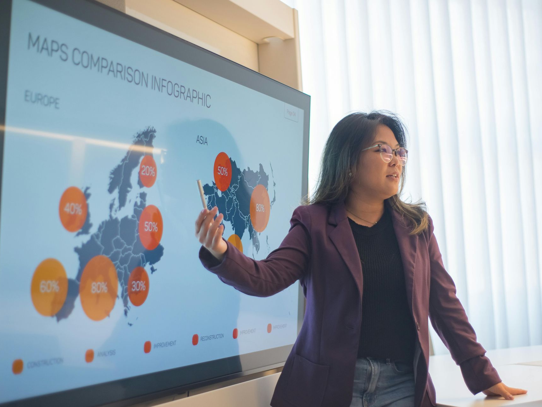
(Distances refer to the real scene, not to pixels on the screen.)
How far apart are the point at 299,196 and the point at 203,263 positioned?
0.93 meters

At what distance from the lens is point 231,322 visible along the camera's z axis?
173 centimetres

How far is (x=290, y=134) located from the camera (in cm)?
208

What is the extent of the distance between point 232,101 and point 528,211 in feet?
8.17

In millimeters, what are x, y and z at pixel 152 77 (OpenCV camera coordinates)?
(-341, -361, 1483)

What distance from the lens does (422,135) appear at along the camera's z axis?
3.16m

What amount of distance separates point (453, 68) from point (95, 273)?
2.76m

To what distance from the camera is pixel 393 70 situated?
3.11m

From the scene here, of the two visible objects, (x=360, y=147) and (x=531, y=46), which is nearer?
(x=360, y=147)

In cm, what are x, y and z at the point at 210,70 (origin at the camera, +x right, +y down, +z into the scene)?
(-20, -43, 168)

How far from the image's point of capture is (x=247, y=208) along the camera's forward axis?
185 centimetres

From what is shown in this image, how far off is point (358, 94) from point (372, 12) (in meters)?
0.55

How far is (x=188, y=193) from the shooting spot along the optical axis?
1.59 m

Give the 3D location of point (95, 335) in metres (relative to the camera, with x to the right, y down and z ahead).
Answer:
(-0.44, 0.33, 1.30)

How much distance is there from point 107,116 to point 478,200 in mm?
2581

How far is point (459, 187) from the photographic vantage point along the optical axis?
3165 millimetres

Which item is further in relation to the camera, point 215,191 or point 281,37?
point 281,37

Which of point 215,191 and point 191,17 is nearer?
point 215,191

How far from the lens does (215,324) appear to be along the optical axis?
5.45 ft

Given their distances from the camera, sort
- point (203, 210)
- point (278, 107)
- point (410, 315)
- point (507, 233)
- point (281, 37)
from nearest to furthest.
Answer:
point (203, 210), point (410, 315), point (278, 107), point (281, 37), point (507, 233)

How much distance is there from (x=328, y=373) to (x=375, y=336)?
0.55ft

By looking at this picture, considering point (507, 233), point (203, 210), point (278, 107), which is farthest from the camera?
point (507, 233)

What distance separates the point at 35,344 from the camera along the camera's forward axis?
3.83 ft
